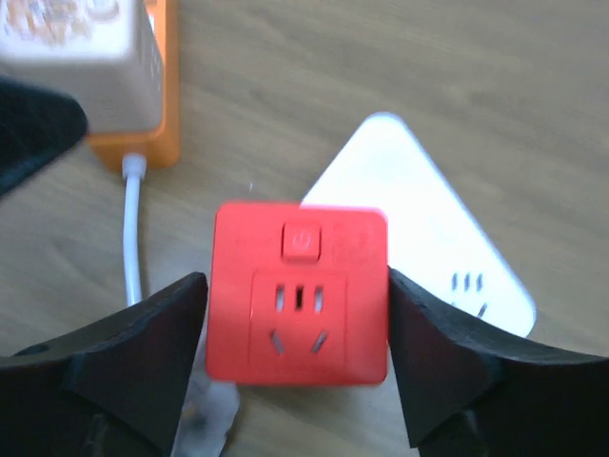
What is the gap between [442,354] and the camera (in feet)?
0.275

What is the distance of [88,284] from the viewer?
211 mm

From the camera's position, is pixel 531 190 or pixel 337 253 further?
pixel 531 190

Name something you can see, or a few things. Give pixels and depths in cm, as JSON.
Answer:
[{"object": "red cube-shaped plastic plug adapter", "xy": [300, 295], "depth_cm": 12.6}]

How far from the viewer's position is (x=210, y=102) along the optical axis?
0.857ft

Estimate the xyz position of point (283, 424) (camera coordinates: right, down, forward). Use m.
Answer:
(-0.012, 0.098, 0.190)

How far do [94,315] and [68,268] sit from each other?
0.111ft

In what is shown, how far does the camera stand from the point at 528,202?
9.67 inches

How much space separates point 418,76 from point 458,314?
23.4cm

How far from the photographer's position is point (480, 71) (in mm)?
286

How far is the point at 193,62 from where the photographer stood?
0.274 m

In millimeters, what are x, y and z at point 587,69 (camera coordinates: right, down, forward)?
(221, -127, 293)

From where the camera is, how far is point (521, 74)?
0.287 m

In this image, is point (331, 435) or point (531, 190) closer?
point (331, 435)

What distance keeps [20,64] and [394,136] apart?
6.83 inches

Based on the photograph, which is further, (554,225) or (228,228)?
(554,225)

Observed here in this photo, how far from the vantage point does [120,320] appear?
3.76 inches

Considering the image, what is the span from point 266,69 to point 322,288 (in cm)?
20.6
